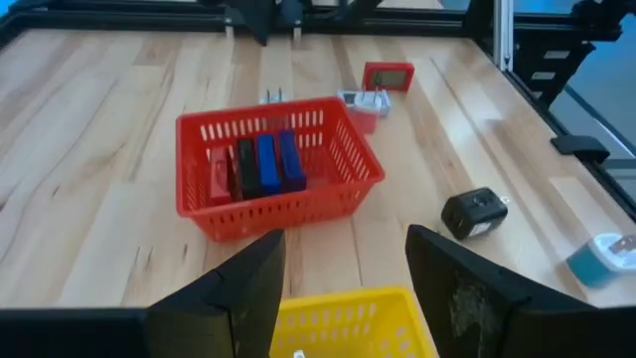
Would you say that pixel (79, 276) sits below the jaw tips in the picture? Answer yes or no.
yes
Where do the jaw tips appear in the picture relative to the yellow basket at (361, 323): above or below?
above
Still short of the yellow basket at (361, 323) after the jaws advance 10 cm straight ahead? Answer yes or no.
no
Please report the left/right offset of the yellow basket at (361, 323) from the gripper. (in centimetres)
right 1.5 cm
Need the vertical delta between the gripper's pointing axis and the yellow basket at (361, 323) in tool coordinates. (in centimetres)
down 9.7 cm
